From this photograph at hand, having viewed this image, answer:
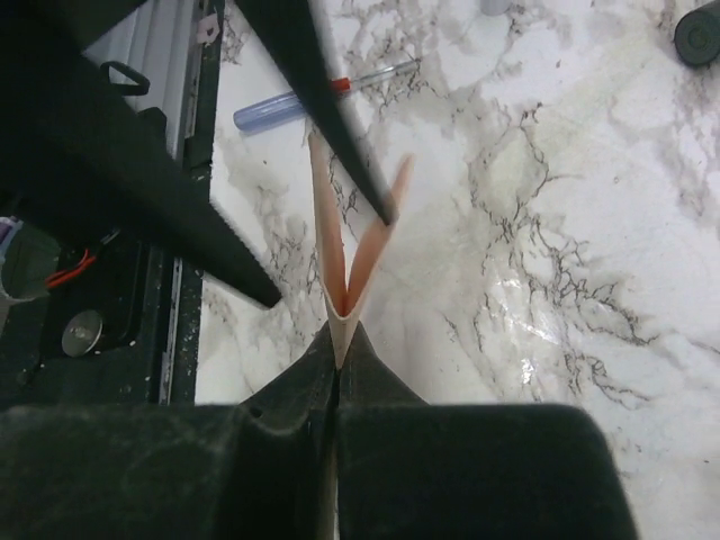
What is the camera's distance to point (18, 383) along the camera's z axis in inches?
10.88

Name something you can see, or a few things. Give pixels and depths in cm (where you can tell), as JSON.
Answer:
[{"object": "peach letter", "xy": [329, 242]}, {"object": "blue pen", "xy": [270, 110], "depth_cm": 31.0}]

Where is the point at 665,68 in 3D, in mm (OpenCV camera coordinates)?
(169, -115, 243)

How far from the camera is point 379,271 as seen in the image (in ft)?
0.790

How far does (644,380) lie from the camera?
0.183 m

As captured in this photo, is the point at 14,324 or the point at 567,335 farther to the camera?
the point at 14,324

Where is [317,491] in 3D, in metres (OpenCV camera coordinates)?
(-0.006, 0.030, 0.060)

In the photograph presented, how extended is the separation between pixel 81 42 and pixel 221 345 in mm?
176

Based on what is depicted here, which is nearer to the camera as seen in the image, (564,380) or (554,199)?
(564,380)

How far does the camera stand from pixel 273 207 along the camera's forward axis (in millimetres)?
282

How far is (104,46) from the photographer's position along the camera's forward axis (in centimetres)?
42.9

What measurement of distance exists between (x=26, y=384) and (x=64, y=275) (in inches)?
2.88

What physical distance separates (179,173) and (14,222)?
0.340 m

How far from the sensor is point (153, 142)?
0.101 m

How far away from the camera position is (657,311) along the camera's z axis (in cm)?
19.3

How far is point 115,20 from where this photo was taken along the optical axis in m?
0.108

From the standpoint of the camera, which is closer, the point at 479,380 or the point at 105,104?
the point at 105,104

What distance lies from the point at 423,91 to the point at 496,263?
134 mm
